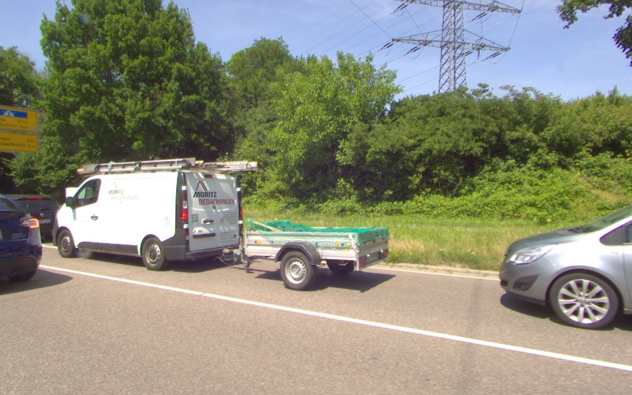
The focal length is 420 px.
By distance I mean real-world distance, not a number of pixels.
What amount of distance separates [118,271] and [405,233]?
6861mm

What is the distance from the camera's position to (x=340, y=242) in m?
6.42

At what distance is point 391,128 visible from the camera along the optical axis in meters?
20.2

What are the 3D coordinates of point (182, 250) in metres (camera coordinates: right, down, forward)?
(-2.52, 0.97, 7.81)

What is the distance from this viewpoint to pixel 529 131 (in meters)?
18.6

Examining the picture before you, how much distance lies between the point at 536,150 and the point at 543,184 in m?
2.11

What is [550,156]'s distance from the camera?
18.2 m

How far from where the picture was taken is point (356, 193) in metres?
19.3

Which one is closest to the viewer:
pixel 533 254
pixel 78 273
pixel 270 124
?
pixel 533 254

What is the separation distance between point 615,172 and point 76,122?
1047 inches

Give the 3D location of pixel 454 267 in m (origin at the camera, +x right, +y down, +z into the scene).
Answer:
(2.78, 1.35, 8.62)

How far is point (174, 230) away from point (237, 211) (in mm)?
1644

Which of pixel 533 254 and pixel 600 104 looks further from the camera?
pixel 600 104

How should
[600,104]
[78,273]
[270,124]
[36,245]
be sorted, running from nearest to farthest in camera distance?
1. [36,245]
2. [78,273]
3. [600,104]
4. [270,124]

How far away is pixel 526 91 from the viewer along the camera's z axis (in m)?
18.6

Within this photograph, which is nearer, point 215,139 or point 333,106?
point 333,106

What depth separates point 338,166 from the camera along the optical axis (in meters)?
21.0

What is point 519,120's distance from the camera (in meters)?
18.5

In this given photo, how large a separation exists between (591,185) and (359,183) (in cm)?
921

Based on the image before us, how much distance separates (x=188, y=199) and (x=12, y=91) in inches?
1441

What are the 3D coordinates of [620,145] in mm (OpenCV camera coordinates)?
(13133, -2166, 18789)

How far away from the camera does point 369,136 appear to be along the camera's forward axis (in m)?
19.1
